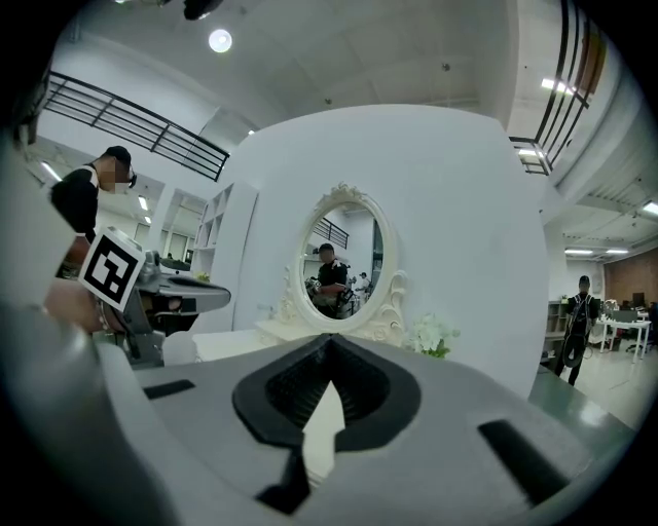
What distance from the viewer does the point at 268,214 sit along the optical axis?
1.164 meters

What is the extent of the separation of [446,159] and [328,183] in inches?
25.26

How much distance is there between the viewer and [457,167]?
509mm

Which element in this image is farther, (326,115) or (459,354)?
(326,115)

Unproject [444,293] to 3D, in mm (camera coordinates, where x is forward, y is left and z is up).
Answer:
(466, -400, -128)

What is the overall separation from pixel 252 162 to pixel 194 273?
1553 millimetres

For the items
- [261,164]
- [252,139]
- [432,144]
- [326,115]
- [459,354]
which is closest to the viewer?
[459,354]

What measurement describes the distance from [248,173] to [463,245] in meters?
2.239

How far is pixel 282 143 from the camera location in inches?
55.63

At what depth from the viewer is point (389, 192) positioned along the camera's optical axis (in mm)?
657

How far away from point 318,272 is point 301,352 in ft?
2.318

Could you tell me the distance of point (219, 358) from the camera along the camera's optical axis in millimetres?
458

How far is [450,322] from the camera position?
17.05 inches

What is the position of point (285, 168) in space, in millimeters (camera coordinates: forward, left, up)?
(1202, 398, 766)

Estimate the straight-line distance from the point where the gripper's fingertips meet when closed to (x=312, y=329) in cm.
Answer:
65.5

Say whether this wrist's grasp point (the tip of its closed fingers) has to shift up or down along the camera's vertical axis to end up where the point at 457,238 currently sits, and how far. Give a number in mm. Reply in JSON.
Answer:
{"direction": "up", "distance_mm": 121}

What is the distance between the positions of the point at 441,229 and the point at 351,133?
0.880 meters

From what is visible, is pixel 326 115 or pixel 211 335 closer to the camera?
pixel 211 335

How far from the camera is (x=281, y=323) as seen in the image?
0.786m

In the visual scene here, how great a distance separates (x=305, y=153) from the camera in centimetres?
109.5

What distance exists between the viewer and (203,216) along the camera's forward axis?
5.242 ft

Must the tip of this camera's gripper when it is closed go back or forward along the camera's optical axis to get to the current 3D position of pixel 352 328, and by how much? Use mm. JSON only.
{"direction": "forward", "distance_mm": 477}

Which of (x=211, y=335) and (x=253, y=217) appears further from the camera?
(x=253, y=217)

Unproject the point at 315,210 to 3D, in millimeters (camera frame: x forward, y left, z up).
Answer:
(819, 88, 258)

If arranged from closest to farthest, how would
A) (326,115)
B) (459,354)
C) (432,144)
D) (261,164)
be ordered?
(459,354) → (432,144) → (326,115) → (261,164)

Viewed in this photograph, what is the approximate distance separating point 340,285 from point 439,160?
74.4cm

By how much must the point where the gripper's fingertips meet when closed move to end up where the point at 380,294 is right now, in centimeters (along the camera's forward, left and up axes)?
(44.4, -19.2, -8.6)
